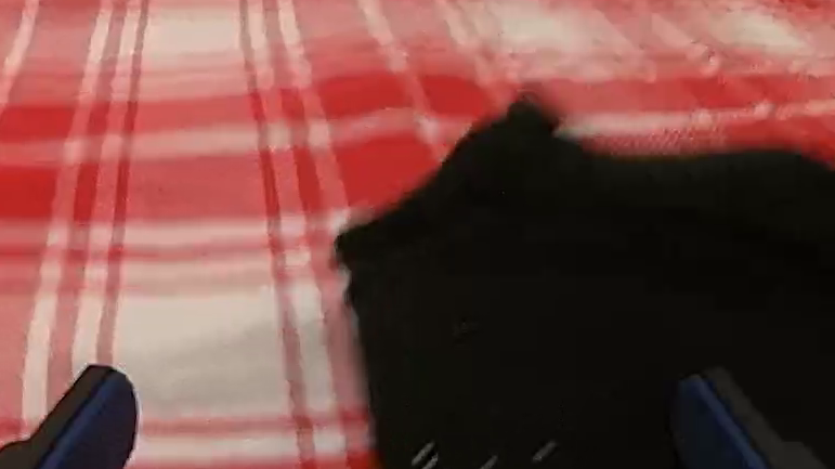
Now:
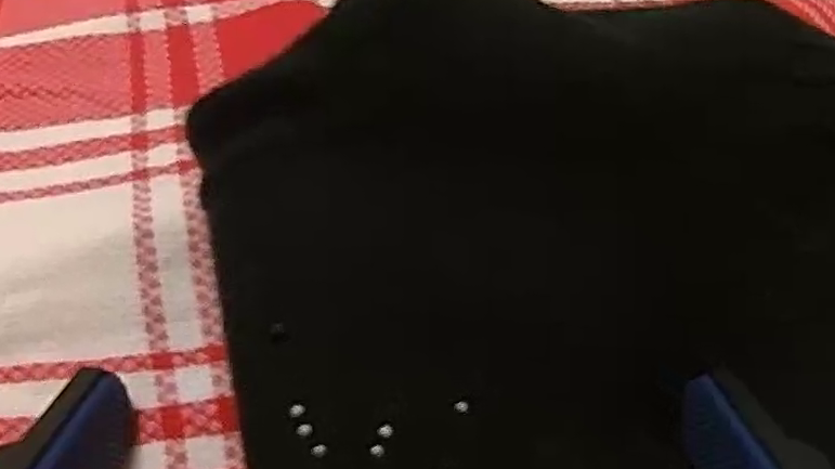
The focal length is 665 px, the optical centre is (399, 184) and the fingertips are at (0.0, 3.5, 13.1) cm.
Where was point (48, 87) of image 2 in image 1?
[190, 185]
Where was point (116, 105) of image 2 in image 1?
[253, 207]
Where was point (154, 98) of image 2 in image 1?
[286, 203]
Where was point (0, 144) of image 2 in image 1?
[153, 234]
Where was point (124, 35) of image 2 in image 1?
[253, 142]
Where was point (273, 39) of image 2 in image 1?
[394, 178]
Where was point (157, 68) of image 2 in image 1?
[285, 176]
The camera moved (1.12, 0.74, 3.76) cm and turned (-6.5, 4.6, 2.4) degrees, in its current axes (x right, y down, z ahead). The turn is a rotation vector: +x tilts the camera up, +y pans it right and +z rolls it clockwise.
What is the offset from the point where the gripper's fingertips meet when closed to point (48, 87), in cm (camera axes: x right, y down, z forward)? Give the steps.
Match in image 1: (190, 185)
Lens distortion: too large to triangulate
Depth by eye ≈ 15.7 cm
Right of the camera ≈ -9.3 cm
Down from the camera ≈ -2.6 cm
Offset = (right, down, depth) - fingertips = (-9.3, -2.6, 15.7) - (0.0, 3.5, 13.1) = (-9.3, -6.1, 2.6) cm
If I closed now, would that point be between the fingertips? no
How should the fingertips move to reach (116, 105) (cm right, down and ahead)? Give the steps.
Match in image 1: (253, 207)
Lens distortion: too large to triangulate
Depth by eye ≈ 15.6 cm
Right of the camera ≈ -7.1 cm
Down from the camera ≈ -2.0 cm
Offset = (right, down, depth) - fingertips = (-7.1, -2.0, 15.6) - (0.0, 3.5, 13.1) = (-7.1, -5.5, 2.5) cm
If I closed now, would that point be between the fingertips? no
